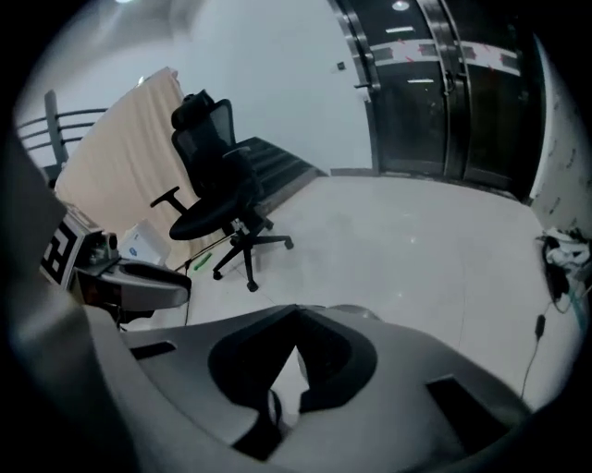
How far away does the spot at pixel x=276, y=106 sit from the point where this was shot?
1464 mm
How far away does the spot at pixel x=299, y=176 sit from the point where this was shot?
1677 mm
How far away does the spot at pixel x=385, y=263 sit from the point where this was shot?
649 mm
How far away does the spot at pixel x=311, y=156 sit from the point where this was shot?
1739 mm
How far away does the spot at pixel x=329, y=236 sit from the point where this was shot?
935 mm
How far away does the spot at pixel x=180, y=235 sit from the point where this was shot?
565 mm
